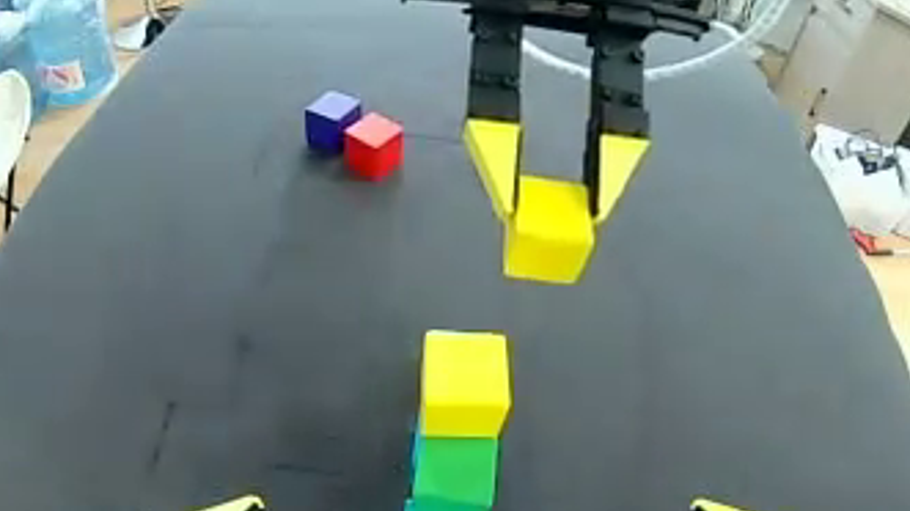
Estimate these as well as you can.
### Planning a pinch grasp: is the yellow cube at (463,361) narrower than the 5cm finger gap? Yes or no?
Yes

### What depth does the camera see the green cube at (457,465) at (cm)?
21.6cm

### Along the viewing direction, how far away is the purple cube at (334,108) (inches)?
15.4in

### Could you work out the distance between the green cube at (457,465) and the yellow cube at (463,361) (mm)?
41mm

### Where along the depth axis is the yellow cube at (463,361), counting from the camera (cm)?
21.3cm

